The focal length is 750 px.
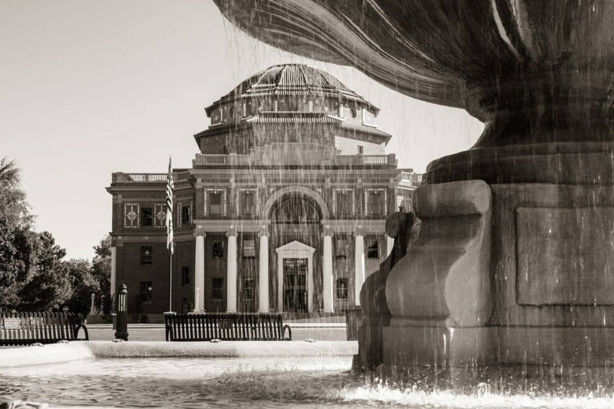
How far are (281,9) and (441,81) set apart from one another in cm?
178

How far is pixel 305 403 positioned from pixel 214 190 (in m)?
53.8

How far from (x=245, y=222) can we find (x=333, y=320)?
11745 millimetres

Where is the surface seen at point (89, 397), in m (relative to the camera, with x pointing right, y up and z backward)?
(-1.74, -1.55, -6.03)

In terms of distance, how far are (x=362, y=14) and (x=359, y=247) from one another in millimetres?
51204

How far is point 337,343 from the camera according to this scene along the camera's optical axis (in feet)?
34.9

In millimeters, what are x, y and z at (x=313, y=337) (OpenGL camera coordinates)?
(200, -4241, -24014)

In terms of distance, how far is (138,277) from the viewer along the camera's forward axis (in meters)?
64.3

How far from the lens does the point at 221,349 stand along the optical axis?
1076 centimetres

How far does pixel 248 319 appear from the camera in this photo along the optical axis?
16.1 metres

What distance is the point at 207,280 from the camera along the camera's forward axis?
5952cm

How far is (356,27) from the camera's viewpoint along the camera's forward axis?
724 centimetres

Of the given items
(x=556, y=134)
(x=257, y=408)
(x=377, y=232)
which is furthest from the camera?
(x=377, y=232)

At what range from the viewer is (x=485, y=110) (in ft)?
23.0

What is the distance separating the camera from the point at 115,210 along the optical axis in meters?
66.8

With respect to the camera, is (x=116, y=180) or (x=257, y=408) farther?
(x=116, y=180)

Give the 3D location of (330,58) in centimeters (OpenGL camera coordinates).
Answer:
(28, 169, -874)

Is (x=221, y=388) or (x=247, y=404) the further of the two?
(x=221, y=388)

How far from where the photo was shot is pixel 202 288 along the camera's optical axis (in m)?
58.4

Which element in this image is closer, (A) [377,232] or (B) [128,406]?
(B) [128,406]

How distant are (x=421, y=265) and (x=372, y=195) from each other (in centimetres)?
5336

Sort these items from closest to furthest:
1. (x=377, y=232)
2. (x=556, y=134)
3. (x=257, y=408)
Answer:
(x=257, y=408) → (x=556, y=134) → (x=377, y=232)

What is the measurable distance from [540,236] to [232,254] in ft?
174
